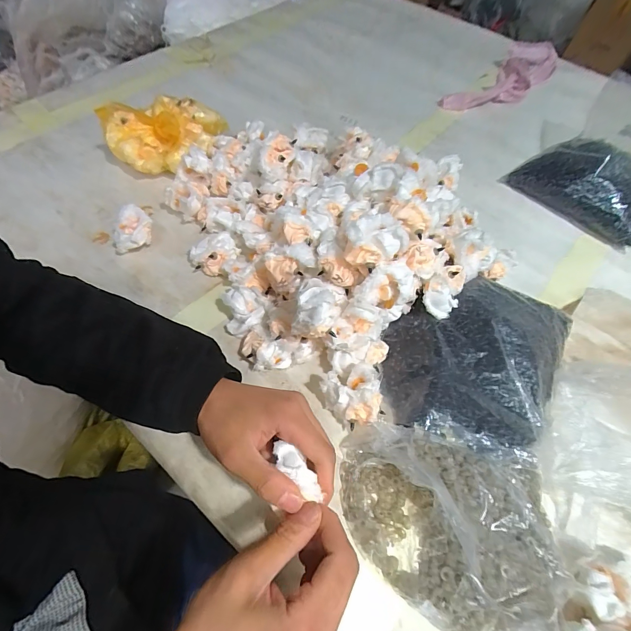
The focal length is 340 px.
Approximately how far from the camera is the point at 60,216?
44.5cm

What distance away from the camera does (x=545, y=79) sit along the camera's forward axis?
0.671 meters

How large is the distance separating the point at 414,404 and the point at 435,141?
480mm

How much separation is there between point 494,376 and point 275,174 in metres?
0.343

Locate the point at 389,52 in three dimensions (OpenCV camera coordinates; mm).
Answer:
(151, -539, 688)

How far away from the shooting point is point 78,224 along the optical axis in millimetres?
439

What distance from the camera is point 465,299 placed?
1.248 feet

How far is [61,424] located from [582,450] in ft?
3.302

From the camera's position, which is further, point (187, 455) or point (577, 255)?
point (577, 255)

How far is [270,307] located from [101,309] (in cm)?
16.3

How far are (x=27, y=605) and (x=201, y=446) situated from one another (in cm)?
17.8

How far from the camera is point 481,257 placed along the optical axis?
388mm

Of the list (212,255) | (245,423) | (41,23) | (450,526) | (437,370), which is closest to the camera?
(245,423)

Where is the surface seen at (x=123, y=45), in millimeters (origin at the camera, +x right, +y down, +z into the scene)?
(-468, -658, 819)

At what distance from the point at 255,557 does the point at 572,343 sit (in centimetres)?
43.1

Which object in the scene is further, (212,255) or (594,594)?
(212,255)

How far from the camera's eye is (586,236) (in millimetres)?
494

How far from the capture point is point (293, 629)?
0.186 m

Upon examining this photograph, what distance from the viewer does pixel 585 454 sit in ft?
0.977

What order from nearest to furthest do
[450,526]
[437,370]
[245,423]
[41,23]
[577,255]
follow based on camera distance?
[245,423], [450,526], [437,370], [577,255], [41,23]

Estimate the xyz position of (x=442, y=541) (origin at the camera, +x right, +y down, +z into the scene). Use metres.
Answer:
(0.109, 0.194, 0.290)

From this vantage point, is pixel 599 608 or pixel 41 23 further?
pixel 41 23

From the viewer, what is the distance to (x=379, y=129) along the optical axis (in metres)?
0.624
